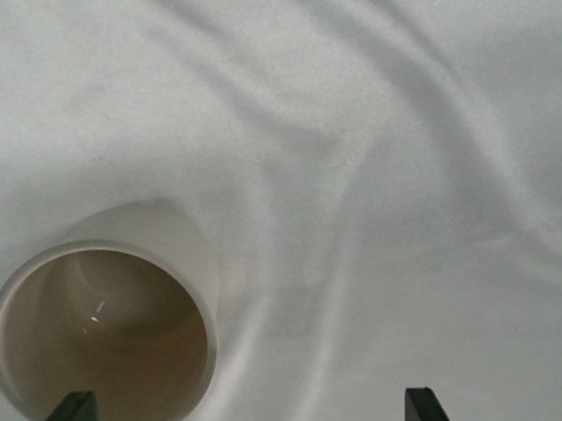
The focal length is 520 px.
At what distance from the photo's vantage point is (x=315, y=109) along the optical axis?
0.283 metres

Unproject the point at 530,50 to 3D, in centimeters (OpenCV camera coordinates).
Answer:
(13.7, -8.8, 28.3)

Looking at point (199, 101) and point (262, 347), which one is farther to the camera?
point (262, 347)

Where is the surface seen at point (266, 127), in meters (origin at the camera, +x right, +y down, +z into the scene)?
(-0.008, -0.045, 0.284)

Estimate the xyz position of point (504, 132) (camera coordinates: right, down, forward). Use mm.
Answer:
(126, -44, 293)

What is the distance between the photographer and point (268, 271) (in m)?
0.304

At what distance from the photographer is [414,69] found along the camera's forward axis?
281mm

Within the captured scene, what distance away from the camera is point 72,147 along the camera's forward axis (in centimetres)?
28.0

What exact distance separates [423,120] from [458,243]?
7.6 cm

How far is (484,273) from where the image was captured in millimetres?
312

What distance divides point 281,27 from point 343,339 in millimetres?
183

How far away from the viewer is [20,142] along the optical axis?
0.278 metres

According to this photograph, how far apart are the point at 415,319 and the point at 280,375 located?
0.089 metres

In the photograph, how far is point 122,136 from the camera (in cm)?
28.0

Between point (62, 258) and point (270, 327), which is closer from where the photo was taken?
point (62, 258)

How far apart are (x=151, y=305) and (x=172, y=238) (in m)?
0.052

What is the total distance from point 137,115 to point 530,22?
0.715ft

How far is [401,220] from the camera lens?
0.301 metres

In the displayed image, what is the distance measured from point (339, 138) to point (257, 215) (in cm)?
6.3

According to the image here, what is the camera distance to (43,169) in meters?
0.282

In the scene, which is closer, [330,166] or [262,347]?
[330,166]
